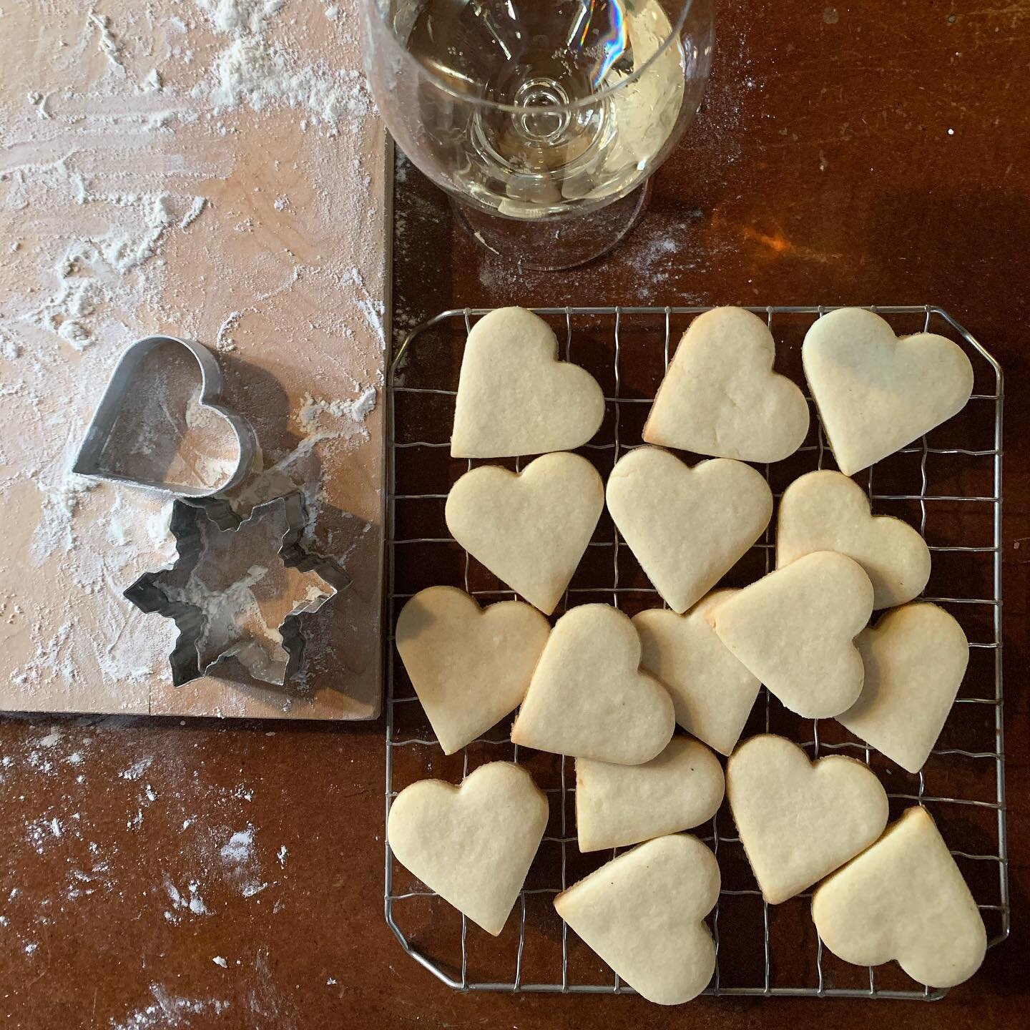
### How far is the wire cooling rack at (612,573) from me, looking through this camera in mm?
~542 millimetres

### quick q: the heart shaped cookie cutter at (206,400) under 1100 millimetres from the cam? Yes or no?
Yes

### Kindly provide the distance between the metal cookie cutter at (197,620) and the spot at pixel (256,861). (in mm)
~102 millimetres

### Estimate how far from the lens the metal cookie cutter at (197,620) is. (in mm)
~529 millimetres

